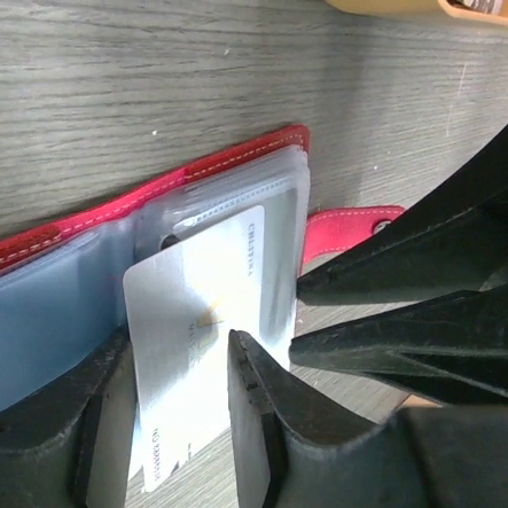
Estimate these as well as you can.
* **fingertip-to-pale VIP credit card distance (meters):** 0.02
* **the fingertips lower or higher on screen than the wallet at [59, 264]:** lower
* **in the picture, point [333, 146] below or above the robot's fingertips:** above
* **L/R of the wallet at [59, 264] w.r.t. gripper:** left
